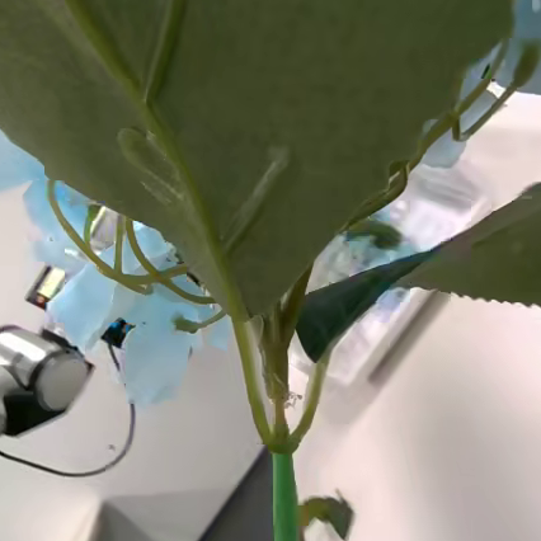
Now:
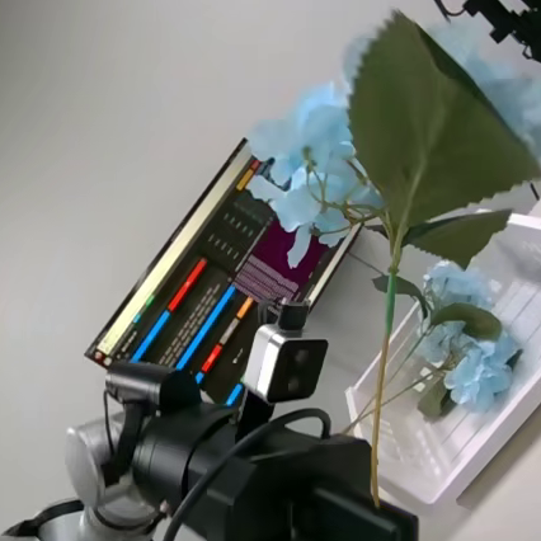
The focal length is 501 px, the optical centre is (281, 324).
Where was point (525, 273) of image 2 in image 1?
[425, 193]
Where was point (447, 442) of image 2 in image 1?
[362, 339]
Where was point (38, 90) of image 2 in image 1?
out of view
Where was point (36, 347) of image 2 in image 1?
out of view
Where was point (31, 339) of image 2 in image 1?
out of view
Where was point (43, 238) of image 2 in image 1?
out of view
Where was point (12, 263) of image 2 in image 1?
out of view
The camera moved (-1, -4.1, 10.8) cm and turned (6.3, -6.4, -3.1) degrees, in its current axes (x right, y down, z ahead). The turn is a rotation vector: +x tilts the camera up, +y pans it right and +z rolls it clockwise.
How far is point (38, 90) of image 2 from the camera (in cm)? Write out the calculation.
Match in image 1: out of view, so can't triangulate
Depth ≈ 216.7 cm
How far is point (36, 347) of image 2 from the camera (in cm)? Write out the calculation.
Match in image 1: out of view, so can't triangulate
Depth ≈ 228.1 cm
